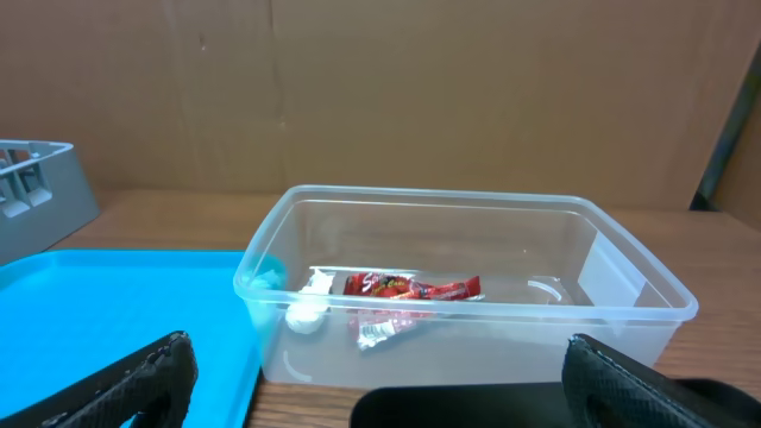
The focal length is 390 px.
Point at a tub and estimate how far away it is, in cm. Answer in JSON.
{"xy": [463, 208], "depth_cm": 41.4}
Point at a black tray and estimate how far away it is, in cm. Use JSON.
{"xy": [477, 408], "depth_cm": 25.7}
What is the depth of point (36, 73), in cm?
57.0
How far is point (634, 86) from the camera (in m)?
0.549
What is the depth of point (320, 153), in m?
0.612
